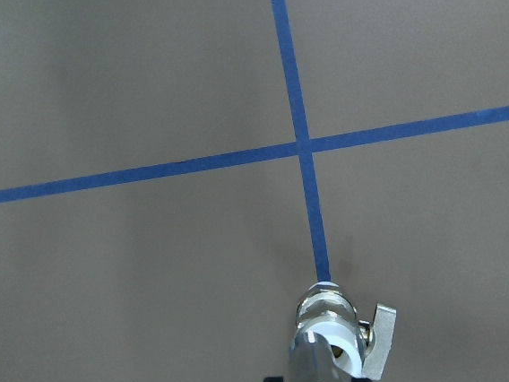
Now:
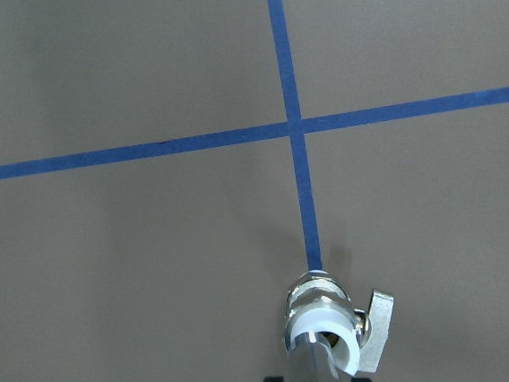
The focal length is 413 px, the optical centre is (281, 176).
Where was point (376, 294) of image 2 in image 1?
[380, 307]
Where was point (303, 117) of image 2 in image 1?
[311, 137]
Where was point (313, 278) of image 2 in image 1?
[321, 291]
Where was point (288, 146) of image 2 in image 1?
[297, 165]
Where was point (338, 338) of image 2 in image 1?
[342, 351]
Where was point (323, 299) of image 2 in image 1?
[329, 313]
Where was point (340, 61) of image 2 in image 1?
[345, 84]
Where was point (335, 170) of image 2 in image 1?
[342, 187]
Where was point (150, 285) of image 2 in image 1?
[171, 295]
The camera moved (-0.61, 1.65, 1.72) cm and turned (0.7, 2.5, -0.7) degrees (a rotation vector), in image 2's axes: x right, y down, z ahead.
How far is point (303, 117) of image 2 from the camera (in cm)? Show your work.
In image 1: (311, 137)
Lens distortion: small
With the camera's turn undone = (311, 137) rotated by (-0.7, -2.5, 0.7) degrees = (293, 142)
Shift in y = 142 - 117 = 25 px
Pixels from centre = 142 - 176 = -34 px
Depth = (focal length · move down - pixels from centre · move ahead) / shift = (413 · 1.65 - (-34) · 1.72) / 25 = (681.45 - (-58.48)) / 25 = 739.93 / 25 = 29.6 cm
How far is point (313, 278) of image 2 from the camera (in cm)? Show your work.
In image 1: (321, 291)
Lens distortion: small
With the camera's turn undone = (321, 291) rotated by (-0.7, -2.5, 0.7) degrees = (302, 296)
Shift in y = 296 - 278 = 18 px
Pixels from centre = 296 - 176 = 120 px
Depth = (focal length · move down - pixels from centre · move ahead) / shift = (413 · 1.65 - 120 · 1.72) / 18 = (681.45 - 206.4) / 18 = 475.05 / 18 = 26.4 cm
